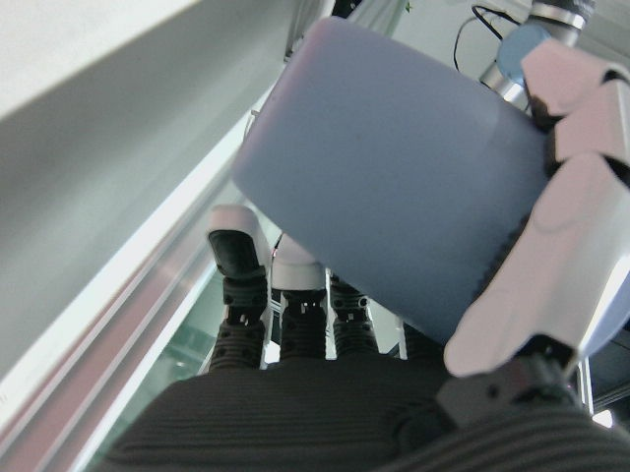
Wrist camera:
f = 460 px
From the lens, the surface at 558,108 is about 11.1 cm away.
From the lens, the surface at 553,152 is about 10.1 cm away.
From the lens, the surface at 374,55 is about 12.0 cm away.
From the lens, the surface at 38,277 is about 49.3 cm away.
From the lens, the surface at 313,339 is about 18.7 cm away.
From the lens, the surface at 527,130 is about 11.6 cm away.
